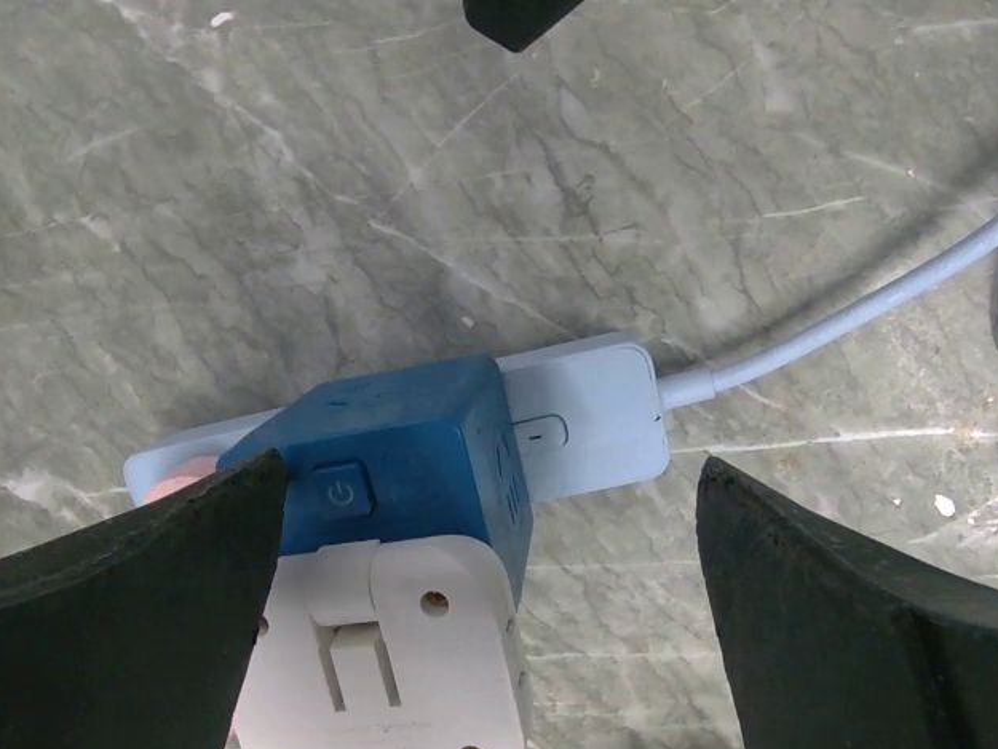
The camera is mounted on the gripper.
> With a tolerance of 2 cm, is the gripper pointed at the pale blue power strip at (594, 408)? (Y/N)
N
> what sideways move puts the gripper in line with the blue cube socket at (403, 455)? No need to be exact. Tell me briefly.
2 cm left, approximately.
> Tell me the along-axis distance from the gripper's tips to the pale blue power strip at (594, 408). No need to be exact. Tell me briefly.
Roughly 4 cm.
